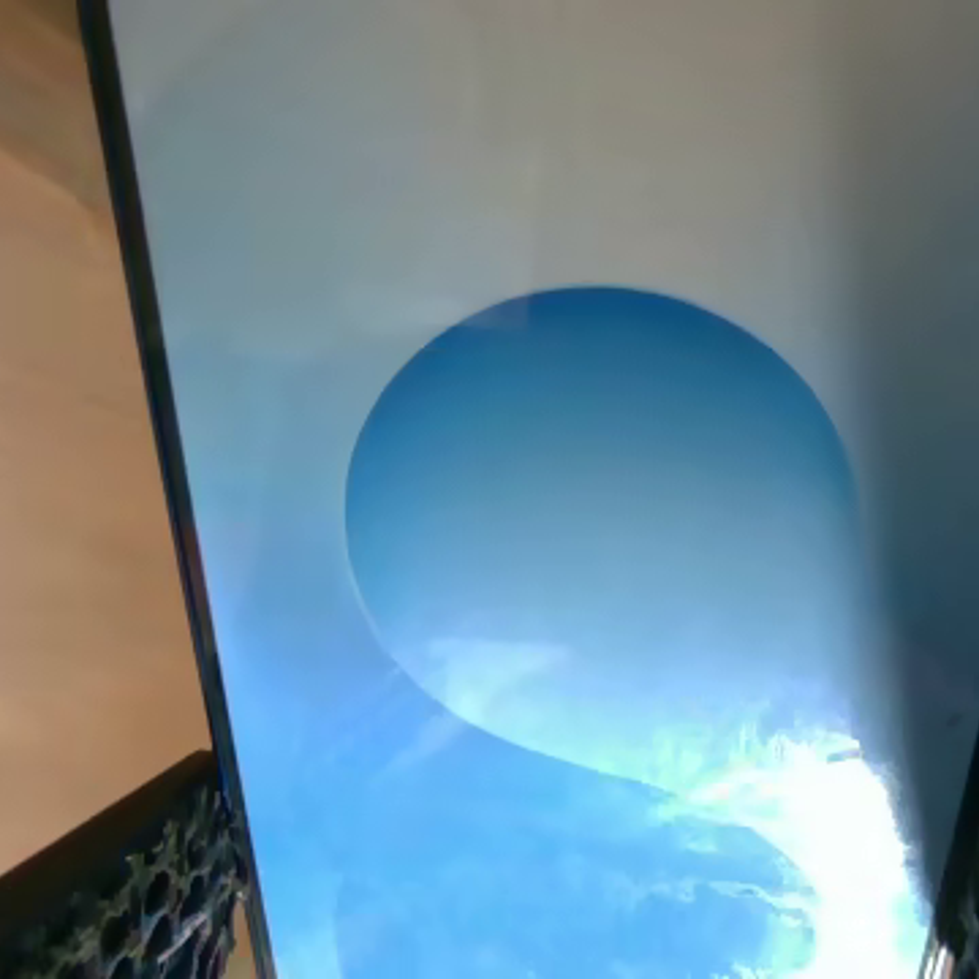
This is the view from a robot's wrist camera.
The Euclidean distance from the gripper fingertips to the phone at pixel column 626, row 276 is 2 inches.
